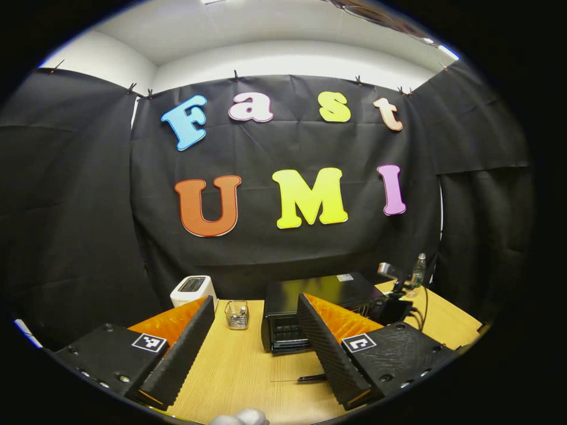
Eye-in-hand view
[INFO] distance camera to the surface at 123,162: 0.574 meters
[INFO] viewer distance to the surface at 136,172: 0.664 meters
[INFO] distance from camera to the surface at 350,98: 0.826 meters
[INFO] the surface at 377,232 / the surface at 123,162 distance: 1.222 meters
